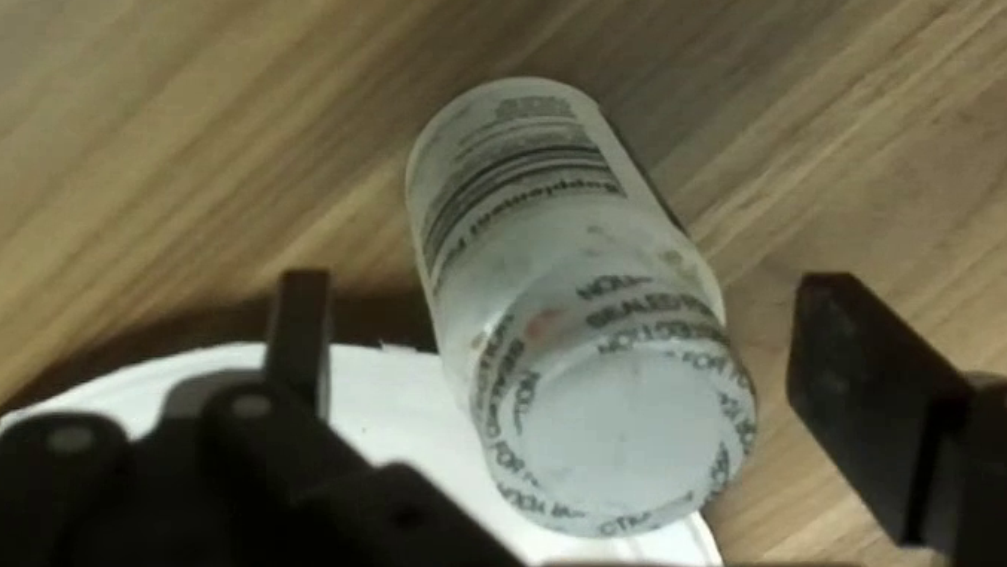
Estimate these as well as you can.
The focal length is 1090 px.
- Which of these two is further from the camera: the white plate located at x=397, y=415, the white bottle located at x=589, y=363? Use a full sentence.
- Of the white plate located at x=397, y=415 and the white bottle located at x=589, y=363, the one farther from the camera is the white plate.
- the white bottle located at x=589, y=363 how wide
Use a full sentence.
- The white bottle located at x=589, y=363 is approximately 4.3 cm in width.
